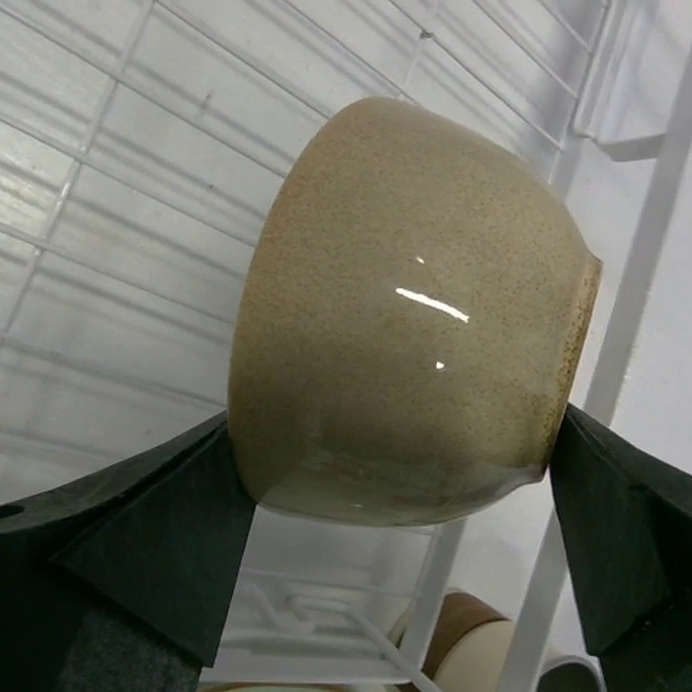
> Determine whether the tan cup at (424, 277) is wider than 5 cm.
yes
